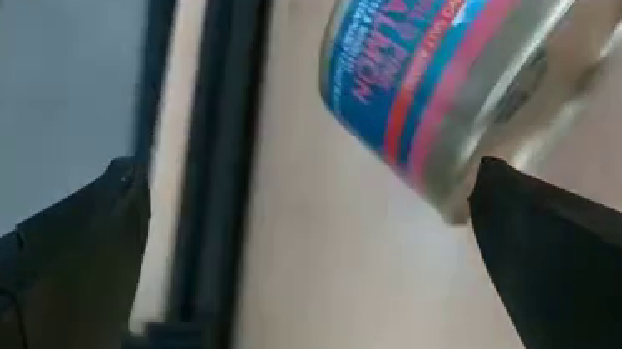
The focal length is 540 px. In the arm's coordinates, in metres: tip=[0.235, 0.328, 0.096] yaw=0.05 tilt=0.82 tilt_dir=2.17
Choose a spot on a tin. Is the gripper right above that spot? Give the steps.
Tin: pixel (491, 40)
Where the gripper would land: (416, 222)
Offset right in the picture ≈ 0.037 m
Offset up in the picture ≈ 0.026 m
Picture right, in the arm's axes = (cos(yaw), sin(yaw)) = (cos(0.05), sin(0.05)) = (0.999, 0.050)
Picture up, in the arm's axes = (-sin(yaw), cos(yaw)) = (-0.050, 0.999)
Move = offset right * picture right + offset up * picture up = 0.037 * (0.999, 0.050) + 0.026 * (-0.050, 0.999) = (0.036, 0.028) m
Target = tip + move = (0.235, 0.328) + (0.036, 0.028) = (0.271, 0.356) m
Length of the move = sqrt(0.036^2 + 0.028^2) = 0.046 m
Lined up (within 0.02 m)? 0.046 >= 0.02, so no
